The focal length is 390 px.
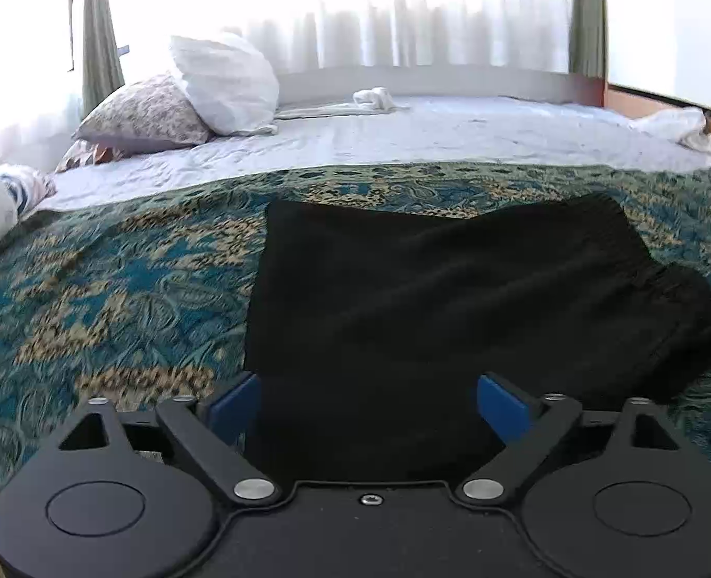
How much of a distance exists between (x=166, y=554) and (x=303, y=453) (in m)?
0.11

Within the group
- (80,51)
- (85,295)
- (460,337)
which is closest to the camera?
(460,337)

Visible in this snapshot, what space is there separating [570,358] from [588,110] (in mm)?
1558

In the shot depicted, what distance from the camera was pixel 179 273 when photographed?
1.066ft

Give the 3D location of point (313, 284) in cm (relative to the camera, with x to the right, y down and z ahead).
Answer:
(-2.7, -0.3, 25.1)

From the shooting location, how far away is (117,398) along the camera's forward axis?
0.654 ft

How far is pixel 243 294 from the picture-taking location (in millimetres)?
290

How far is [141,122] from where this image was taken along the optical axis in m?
0.89

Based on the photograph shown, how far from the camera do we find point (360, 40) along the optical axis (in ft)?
4.56

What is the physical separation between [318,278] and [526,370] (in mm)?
141

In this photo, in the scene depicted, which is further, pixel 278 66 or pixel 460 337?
pixel 278 66

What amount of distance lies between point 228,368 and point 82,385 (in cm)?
10.8

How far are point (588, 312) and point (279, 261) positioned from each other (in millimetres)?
207

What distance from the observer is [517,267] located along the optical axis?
261mm

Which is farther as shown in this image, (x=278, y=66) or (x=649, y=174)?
(x=278, y=66)

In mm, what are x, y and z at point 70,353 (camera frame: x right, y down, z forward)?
(-217, 50, 236)

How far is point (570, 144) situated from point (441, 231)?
0.61m

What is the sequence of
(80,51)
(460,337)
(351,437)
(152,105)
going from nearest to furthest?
(351,437) < (460,337) < (152,105) < (80,51)

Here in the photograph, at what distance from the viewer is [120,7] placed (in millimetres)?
1177

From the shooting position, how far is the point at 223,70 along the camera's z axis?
0.89 metres

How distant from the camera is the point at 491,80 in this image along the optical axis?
58.08 inches

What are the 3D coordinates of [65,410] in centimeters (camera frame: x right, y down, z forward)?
(-18.4, 7.7, 18.8)

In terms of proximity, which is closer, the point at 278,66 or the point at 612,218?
the point at 612,218
